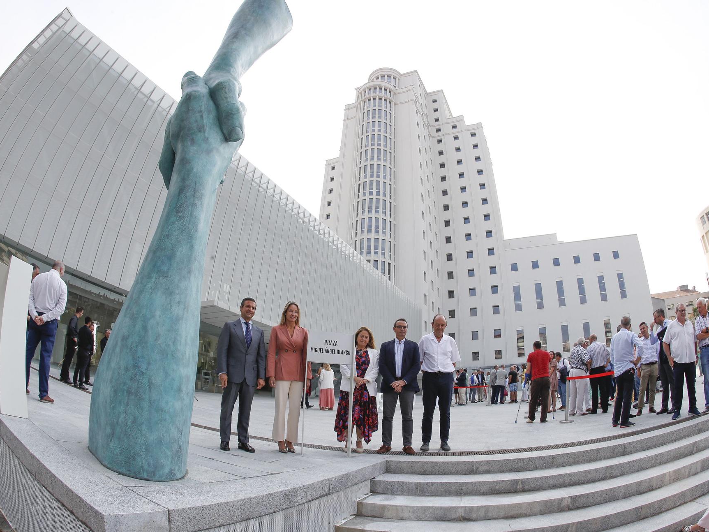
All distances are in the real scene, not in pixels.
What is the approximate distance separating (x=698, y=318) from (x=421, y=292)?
131ft

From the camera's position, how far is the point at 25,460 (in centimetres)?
293

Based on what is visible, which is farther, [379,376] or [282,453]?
[379,376]

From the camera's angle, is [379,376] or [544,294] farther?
[544,294]

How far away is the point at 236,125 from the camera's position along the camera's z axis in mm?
4872

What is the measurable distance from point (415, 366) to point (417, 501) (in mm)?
2044

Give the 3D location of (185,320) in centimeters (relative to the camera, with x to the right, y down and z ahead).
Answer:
(-159, 51, 404)

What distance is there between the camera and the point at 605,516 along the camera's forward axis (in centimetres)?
387

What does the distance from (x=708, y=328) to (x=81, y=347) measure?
1239cm

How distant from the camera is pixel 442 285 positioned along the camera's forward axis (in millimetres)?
56274

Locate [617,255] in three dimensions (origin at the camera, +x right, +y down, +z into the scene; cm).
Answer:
(2952, -112, 4710)

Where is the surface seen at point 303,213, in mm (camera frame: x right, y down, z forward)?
(-3146, -3248, 26508)

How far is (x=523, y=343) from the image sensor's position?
48.5 m

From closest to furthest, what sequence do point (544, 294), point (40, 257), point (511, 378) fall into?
point (40, 257)
point (511, 378)
point (544, 294)

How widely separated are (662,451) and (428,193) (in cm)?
5437

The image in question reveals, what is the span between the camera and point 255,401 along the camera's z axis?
60.2 feet

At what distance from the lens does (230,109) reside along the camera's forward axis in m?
4.85

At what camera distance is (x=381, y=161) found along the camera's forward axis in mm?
54100

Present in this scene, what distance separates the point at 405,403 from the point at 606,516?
8.46 ft

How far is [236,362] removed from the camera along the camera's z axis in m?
5.30

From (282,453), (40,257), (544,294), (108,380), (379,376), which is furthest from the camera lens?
(544,294)

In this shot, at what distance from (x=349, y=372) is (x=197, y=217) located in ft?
9.57

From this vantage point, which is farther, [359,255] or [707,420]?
[359,255]
